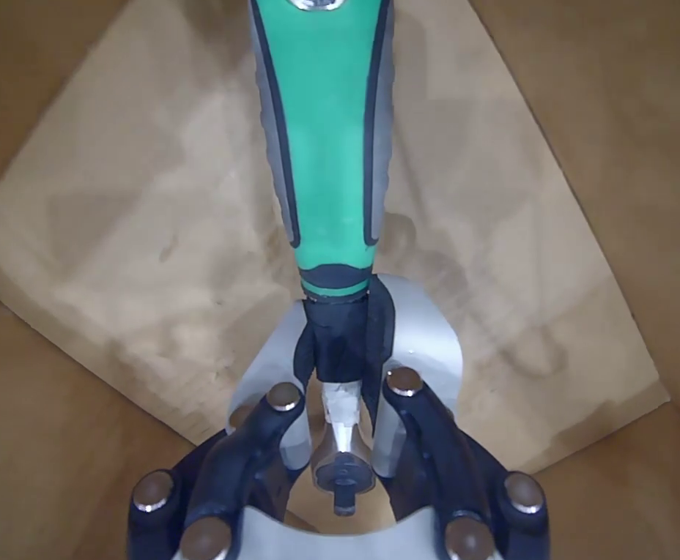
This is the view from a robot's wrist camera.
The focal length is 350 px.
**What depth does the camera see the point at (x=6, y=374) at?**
approx. 0.147 m

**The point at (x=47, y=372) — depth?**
approx. 0.162 m

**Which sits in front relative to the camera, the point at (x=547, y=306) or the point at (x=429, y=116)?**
the point at (x=429, y=116)

